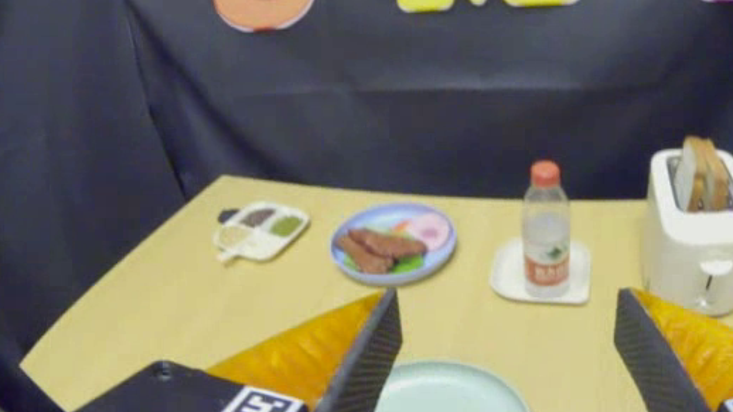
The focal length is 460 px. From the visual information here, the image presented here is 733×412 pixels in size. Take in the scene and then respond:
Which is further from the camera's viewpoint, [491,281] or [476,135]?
[476,135]

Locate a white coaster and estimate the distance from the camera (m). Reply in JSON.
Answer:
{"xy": [510, 278], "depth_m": 0.642}

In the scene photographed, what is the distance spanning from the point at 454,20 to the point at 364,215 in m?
0.448

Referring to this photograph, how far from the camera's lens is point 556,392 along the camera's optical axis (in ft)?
1.512

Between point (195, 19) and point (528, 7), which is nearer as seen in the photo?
point (528, 7)

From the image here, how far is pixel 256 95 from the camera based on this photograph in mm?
1040

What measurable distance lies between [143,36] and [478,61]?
916 mm

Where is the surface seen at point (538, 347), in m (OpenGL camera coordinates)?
(0.197, -0.215, -0.528)

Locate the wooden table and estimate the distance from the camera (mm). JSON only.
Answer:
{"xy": [163, 307], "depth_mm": 728}

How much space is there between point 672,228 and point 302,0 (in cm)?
84.7

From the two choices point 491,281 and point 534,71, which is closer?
point 491,281

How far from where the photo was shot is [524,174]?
892 millimetres

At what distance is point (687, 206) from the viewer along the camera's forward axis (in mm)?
450

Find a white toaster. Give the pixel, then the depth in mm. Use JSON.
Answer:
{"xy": [705, 241], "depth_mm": 386}

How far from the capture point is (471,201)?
0.849m

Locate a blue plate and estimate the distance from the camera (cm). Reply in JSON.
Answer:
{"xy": [395, 241], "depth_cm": 73.7}

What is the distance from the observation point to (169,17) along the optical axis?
1.022 m

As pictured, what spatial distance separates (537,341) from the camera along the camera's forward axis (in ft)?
1.765

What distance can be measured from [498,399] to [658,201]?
0.333 meters

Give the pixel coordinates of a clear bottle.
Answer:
(546, 228)

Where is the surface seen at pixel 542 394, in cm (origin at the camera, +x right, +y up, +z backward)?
(17.7, -26.4, -46.6)

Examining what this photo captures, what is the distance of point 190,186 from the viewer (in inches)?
50.28

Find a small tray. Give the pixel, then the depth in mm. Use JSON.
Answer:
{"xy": [259, 228], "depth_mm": 860}
